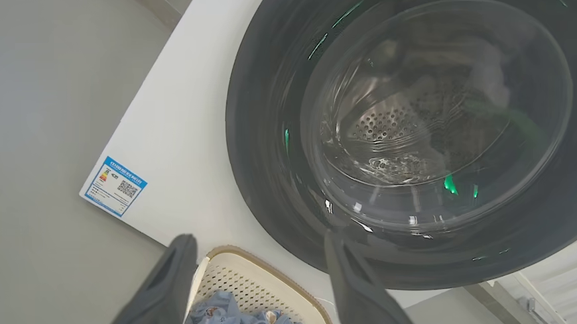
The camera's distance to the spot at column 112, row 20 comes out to 84.0 centimeters.
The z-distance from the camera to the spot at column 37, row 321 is 37.4 centimeters.
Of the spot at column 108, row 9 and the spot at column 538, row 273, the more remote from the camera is the spot at column 538, row 273.
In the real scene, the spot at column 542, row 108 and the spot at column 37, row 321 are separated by 65.1 centimeters, point to point.
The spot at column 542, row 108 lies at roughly 37.5 centimeters from the camera.
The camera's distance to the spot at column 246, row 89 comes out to 34.8 centimeters.
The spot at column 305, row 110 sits 39.2 centimeters from the camera.
